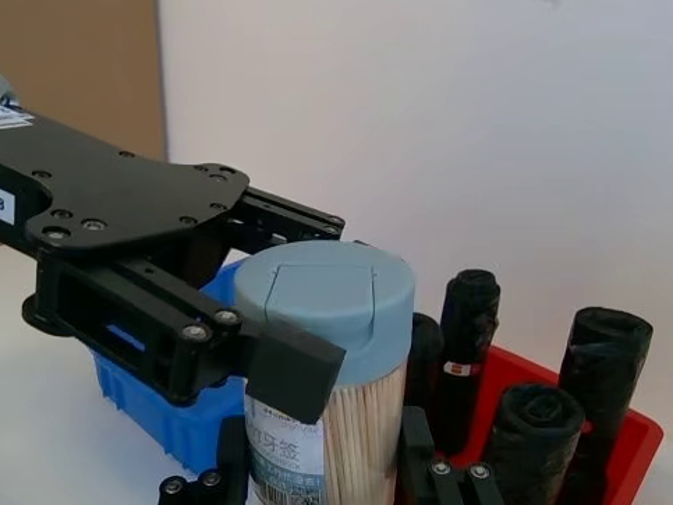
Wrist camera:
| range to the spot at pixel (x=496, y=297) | 40.8 centimeters |
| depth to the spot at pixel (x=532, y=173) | 52.4 centimeters |
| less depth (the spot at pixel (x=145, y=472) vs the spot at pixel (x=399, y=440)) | the spot at pixel (x=399, y=440) |
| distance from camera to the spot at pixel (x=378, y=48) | 59.7 centimeters |
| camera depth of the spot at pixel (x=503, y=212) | 55.3 centimeters |
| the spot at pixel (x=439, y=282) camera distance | 62.9 centimeters |
